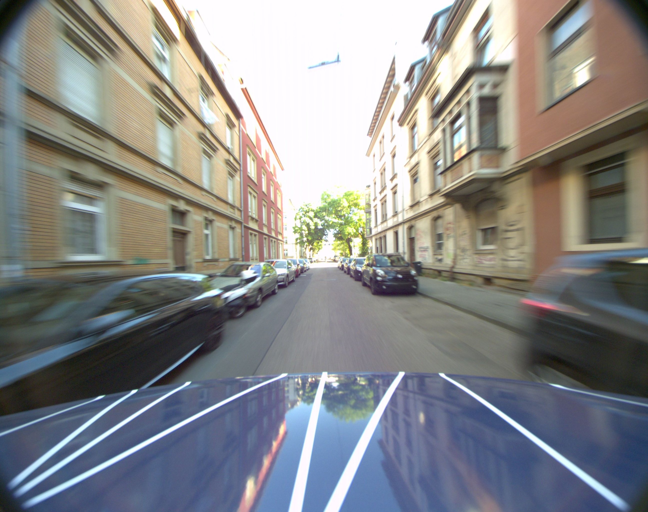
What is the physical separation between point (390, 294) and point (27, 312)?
26.0 feet

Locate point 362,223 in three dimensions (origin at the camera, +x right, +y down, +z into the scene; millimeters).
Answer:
(8404, -8021, 51702)

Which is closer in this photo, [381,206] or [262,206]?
[262,206]

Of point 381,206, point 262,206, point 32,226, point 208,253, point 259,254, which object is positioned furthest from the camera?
point 381,206

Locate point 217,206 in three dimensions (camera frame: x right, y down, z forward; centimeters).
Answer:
(-603, -292, 1272)

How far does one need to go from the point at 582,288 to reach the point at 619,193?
5.45 meters

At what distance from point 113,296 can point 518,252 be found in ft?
31.3

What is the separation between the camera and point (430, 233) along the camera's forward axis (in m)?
13.2

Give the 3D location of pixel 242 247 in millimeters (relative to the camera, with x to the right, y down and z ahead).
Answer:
(-5915, -789, 16277)

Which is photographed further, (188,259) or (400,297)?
(188,259)

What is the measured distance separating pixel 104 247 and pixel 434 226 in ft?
45.7

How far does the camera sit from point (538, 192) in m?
6.44

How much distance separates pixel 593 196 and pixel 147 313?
355 inches

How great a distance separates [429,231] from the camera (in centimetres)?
1333

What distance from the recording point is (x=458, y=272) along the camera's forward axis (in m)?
10.2

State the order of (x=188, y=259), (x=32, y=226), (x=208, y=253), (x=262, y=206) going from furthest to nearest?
1. (x=262, y=206)
2. (x=208, y=253)
3. (x=188, y=259)
4. (x=32, y=226)

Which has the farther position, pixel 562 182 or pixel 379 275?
pixel 379 275

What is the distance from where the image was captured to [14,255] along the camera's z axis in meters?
4.23

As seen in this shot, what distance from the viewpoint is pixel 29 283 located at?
455 cm

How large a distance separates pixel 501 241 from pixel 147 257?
1188cm

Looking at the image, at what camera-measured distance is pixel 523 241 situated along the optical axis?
6.89m

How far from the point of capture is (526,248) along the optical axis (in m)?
6.80

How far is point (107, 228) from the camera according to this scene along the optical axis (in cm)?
623
